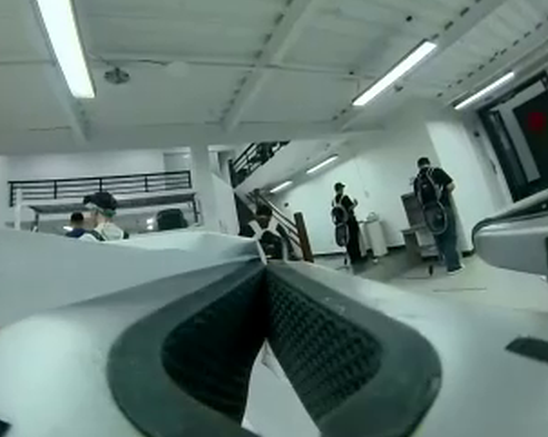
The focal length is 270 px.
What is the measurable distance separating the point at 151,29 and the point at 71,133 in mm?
2030

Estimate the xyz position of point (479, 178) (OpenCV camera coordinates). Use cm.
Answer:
(396.5, -53.0, 464.5)

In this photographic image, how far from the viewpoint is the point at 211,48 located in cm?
199.9

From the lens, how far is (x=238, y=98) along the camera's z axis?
2.911 m

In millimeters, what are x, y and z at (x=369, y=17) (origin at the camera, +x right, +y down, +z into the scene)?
(913, -1755, 1953)

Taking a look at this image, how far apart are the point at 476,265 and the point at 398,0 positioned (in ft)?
11.806

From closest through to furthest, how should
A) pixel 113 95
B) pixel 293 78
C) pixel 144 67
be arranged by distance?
pixel 144 67
pixel 113 95
pixel 293 78

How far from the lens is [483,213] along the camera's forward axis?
448.8cm

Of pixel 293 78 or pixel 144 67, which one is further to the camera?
pixel 293 78

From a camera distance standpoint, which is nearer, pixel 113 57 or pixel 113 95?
pixel 113 57

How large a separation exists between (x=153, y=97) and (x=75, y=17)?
1.631m

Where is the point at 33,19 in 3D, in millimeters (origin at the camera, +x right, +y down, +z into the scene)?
(-1518, -1114, 1022)

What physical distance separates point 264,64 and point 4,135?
3.307 m

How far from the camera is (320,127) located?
4.352 metres

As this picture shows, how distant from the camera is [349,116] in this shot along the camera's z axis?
4.155 meters

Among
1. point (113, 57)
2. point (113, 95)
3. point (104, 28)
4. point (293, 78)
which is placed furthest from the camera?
point (293, 78)

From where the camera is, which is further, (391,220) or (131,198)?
(391,220)

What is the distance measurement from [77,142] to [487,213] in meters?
6.683

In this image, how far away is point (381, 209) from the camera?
5.340 meters

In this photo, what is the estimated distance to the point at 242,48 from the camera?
2095mm

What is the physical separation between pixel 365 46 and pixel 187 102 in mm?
2110

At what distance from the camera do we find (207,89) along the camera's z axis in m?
2.679

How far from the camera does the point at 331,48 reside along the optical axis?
2.354 meters
